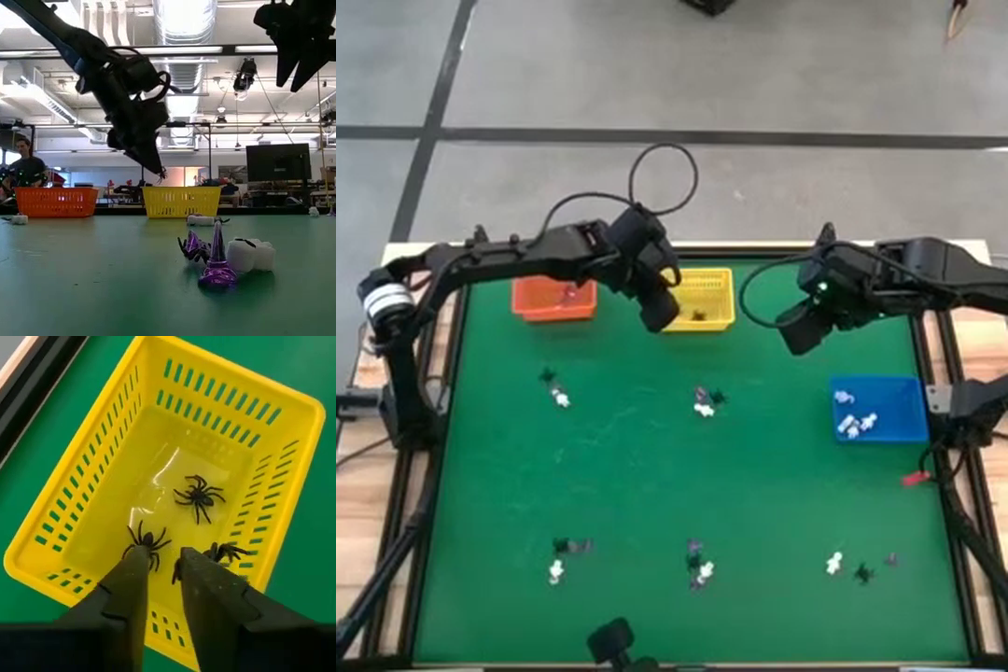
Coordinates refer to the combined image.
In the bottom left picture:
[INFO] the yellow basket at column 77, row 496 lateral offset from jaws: 4 cm to the left
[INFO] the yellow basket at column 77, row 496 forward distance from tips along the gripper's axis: 7 cm
